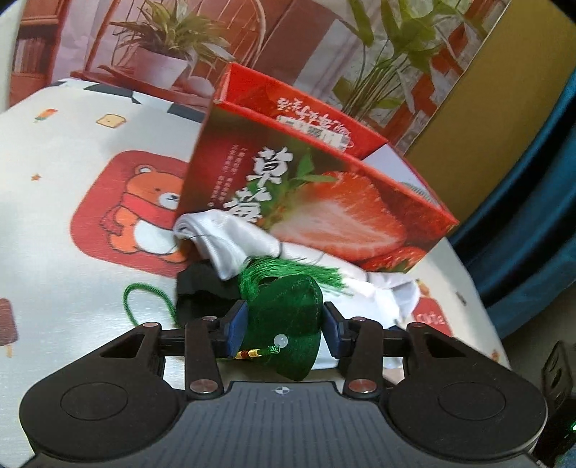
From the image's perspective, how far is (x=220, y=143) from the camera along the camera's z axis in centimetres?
19.1

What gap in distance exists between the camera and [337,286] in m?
0.265

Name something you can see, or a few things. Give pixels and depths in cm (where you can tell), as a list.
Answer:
- blue curtain (533, 202)
- green velvet pouch (288, 320): 14.4 cm
- green tassel (299, 272)
- table (54, 151)

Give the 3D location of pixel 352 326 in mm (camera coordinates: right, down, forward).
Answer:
(30, 36, 110)

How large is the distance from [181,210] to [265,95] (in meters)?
0.244

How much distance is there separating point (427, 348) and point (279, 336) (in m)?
0.083

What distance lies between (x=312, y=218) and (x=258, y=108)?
231 millimetres

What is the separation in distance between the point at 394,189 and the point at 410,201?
0.029 m

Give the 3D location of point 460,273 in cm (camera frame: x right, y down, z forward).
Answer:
(42.7, 7.4, 54.3)

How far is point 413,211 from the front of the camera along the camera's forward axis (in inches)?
10.35

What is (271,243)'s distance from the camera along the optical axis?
253 mm

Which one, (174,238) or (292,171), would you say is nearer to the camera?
(292,171)

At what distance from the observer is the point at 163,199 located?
26.3cm

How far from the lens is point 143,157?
0.963 feet

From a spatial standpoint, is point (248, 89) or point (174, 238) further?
point (248, 89)

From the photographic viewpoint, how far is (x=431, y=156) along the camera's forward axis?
2.302ft

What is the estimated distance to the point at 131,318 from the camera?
0.548 feet

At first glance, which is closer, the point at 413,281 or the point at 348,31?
the point at 413,281
